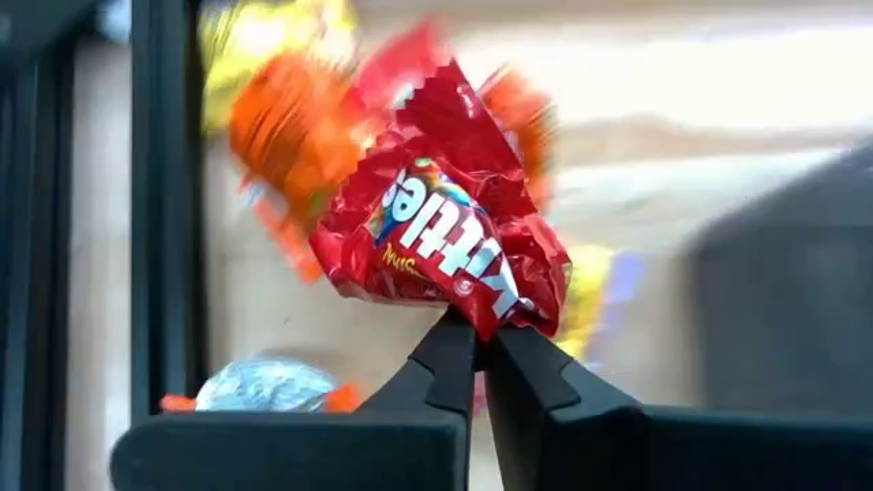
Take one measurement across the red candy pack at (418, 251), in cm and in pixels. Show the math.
Real size ~ 4.8 cm
Endpoints: (354, 295), (523, 182)
Size in the image = sqrt((523 - 354)**2 + (295 - 182)**2) = 203 px
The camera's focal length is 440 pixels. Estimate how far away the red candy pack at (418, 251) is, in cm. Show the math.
Distance from the camera = focal length * real size / size in the image = 440 * 4.8 / 203 = 10.4 cm
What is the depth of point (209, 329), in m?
0.177
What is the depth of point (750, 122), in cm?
20.8
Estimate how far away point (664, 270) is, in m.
0.193
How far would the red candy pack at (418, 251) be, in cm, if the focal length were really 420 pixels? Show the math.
Distance from the camera = focal length * real size / size in the image = 420 * 4.8 / 203 = 9.9 cm
